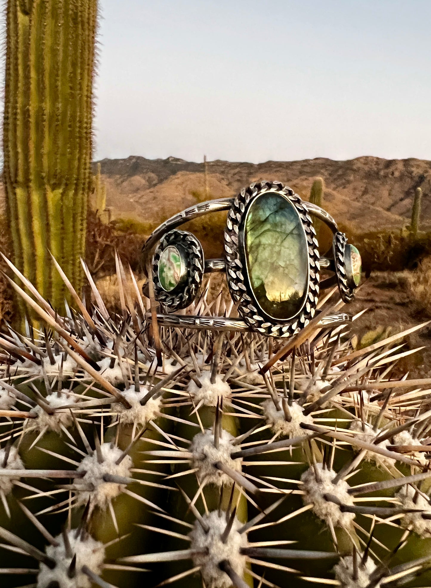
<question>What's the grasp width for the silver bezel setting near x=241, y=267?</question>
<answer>About 2.5 centimeters</answer>
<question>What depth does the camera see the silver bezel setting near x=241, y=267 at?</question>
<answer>About 17.5 centimeters</answer>
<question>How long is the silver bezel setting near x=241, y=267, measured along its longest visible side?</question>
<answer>About 4.2 centimeters</answer>
